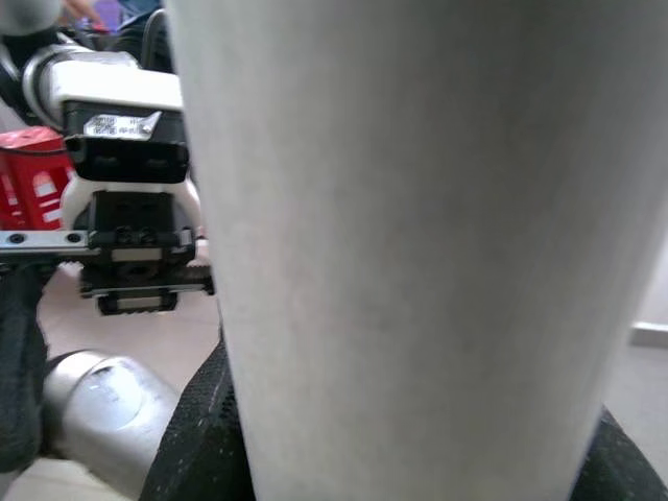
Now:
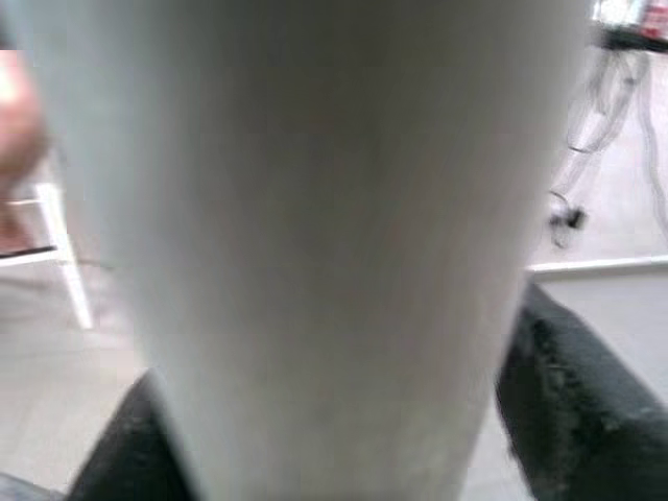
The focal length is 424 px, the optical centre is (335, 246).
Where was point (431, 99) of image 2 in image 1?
out of view
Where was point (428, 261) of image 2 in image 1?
out of view
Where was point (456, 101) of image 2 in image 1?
out of view
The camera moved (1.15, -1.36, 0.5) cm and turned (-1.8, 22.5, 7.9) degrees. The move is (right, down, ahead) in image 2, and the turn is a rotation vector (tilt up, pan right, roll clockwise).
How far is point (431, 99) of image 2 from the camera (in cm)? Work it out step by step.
In image 1: out of view, so can't triangulate
Depth by eye ≈ 4.2 cm
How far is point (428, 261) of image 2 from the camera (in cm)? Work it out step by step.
In image 1: out of view, so can't triangulate
Depth by eye ≈ 5.0 cm
